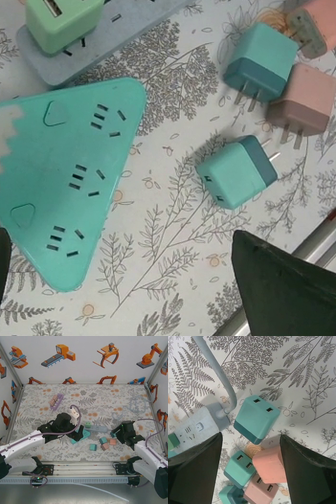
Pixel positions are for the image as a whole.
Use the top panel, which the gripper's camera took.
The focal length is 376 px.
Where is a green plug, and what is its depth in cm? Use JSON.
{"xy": [64, 7], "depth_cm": 20.0}
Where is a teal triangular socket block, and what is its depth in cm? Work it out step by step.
Location: (43, 174)
Endpoints: (37, 95), (77, 287)
Apparent span = √((77 − 37)² + (287 − 95)²) = 196 px
Actual span ≈ 12.6 cm
Distance = focal length × actual span / apparent span = 376 × 12.6 / 196 = 24.2 cm
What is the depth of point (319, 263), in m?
0.323
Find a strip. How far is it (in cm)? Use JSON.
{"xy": [134, 2], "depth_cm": 25.4}
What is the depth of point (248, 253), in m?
0.128
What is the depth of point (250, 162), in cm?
27.6
